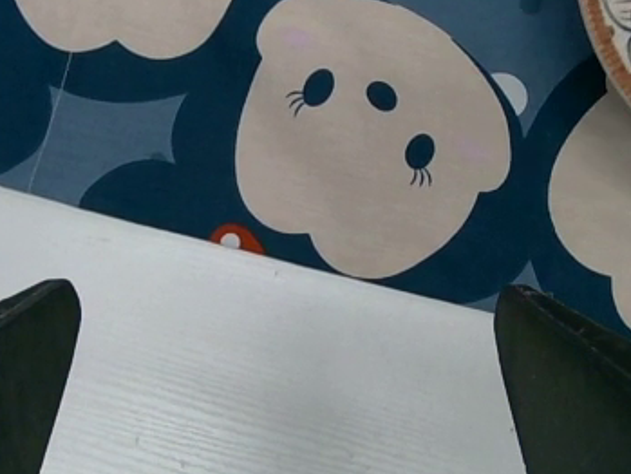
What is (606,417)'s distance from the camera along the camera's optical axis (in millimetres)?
95

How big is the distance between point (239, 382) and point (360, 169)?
116mm

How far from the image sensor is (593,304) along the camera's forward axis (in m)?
0.334

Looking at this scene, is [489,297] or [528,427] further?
[489,297]

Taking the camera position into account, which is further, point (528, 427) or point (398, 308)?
point (398, 308)

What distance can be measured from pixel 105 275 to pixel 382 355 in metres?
0.137

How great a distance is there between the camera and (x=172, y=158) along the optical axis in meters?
0.339

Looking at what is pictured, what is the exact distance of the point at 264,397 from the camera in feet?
1.104

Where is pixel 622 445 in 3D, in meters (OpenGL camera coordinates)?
(0.039, -0.027, -0.090)

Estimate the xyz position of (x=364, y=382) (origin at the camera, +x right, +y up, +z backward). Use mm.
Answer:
(23, -69, -336)

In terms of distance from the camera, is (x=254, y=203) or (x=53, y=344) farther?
(x=254, y=203)

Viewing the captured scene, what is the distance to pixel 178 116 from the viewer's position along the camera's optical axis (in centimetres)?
33.9

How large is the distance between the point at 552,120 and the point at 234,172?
155 millimetres

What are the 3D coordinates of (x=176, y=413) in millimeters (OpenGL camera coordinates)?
(-66, -83, -337)

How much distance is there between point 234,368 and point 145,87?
141 mm

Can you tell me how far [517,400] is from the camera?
0.135 metres

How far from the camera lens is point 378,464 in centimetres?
33.6

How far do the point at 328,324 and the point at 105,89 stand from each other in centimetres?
15.6

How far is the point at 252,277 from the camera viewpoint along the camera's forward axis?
0.338m

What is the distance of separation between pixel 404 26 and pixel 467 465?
21.2cm

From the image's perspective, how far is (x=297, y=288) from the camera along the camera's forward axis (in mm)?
337
